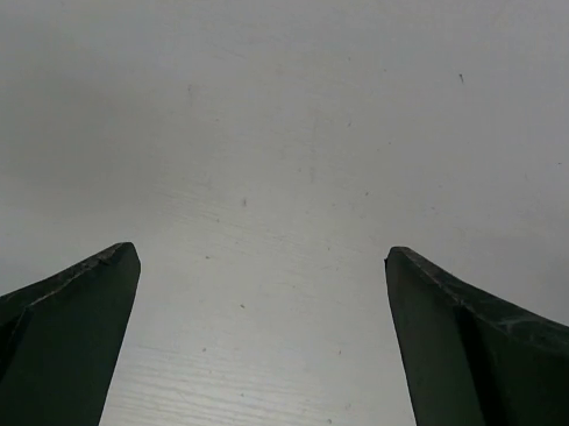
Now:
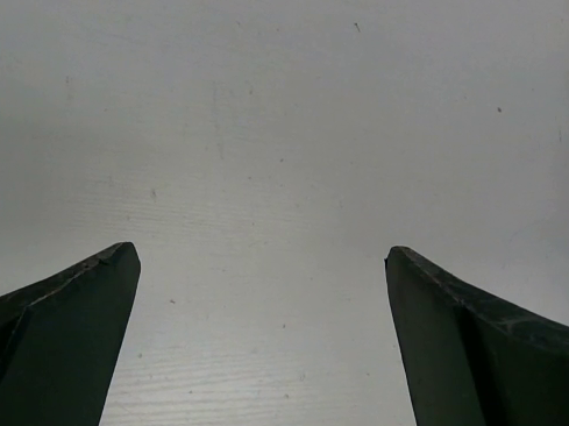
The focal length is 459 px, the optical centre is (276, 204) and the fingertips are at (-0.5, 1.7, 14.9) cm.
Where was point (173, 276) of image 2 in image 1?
[247, 283]
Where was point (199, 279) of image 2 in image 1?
[269, 291]
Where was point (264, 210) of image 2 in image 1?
[341, 237]
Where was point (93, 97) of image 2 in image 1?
[208, 106]
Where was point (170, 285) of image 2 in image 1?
[243, 291]
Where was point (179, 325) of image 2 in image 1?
[244, 329]
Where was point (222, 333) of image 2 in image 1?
[280, 345]
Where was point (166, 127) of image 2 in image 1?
[267, 144]
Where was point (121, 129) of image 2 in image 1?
[227, 140]
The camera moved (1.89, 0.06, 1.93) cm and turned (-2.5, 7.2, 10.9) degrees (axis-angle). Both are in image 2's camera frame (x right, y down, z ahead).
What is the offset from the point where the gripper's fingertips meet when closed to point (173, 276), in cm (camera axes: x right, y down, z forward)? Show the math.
Match in image 1: (247, 283)
Lens distortion: small
Corrected for the turn = (247, 283) rotated by (2.5, -7.2, -10.9) degrees = (203, 273)
Parallax in x = 203 - 173 = 30 px
Pixels from centre = 203 - 276 = -73 px
Depth = (focal length * move right - pixels from centre * move ahead) / parallax = (459 * 1.89 - (-73) * 1.93) / 30 = (867.51 - (-140.89)) / 30 = 1008.4 / 30 = 33.6 cm
Right of the camera = (x - centre x) * depth / focal length = (173 - 276) * 33.6 / 459 = -7.5 cm
Down from the camera = (y - centre y) * depth / focal length = (276 - 204) * 33.6 / 459 = 5.3 cm
From the fingertips = (right, down, depth) - fingertips = (-7.5, 5.3, 33.6) - (-0.5, 1.7, 14.9) = (-7.0, 3.6, 18.7) cm
Between the fingers? no
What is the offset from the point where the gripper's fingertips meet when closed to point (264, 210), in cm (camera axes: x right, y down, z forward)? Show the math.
Match in image 1: (341, 237)
Lens distortion: small
Corrected for the turn = (341, 237) rotated by (2.5, -7.2, -10.9) degrees = (286, 209)
Parallax in x = 286 - 264 = 22 px
Pixels from centre = 286 - 276 = 10 px
Depth = (focal length * move right - pixels from centre * move ahead) / parallax = (459 * 1.89 - 10 * 1.93) / 22 = (867.51 - 19.3) / 22 = 848.21 / 22 = 38.6 cm
Right of the camera = (x - centre x) * depth / focal length = (264 - 276) * 38.6 / 459 = -1.0 cm
Down from the camera = (y - centre y) * depth / focal length = (210 - 204) * 38.6 / 459 = 0.5 cm
From the fingertips = (right, down, depth) - fingertips = (-1.0, 0.5, 38.6) - (-0.5, 1.7, 14.9) = (-0.5, -1.2, 23.7) cm
Between the fingers? no
